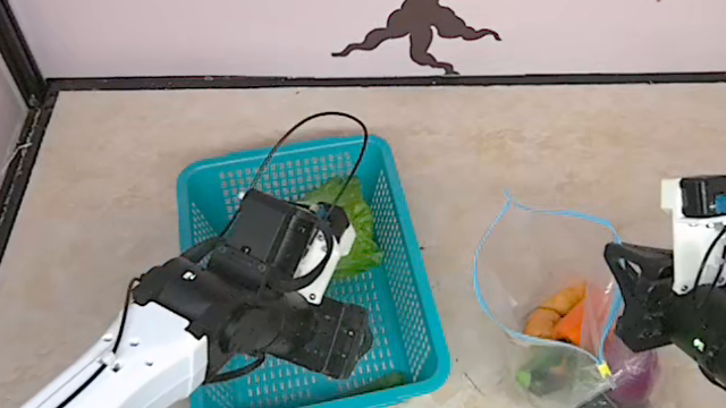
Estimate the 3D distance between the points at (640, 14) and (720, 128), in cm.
20.3
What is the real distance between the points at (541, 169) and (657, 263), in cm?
48.1
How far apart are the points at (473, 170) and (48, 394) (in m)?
0.731
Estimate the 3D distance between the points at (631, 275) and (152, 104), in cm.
78.1
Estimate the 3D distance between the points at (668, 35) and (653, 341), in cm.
69.1
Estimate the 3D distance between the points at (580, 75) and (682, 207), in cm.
64.9
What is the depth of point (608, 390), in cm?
83.3
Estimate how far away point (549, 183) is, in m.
1.118
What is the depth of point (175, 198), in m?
0.985
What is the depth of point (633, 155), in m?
1.156
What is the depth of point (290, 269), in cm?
67.2
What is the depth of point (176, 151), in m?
1.165
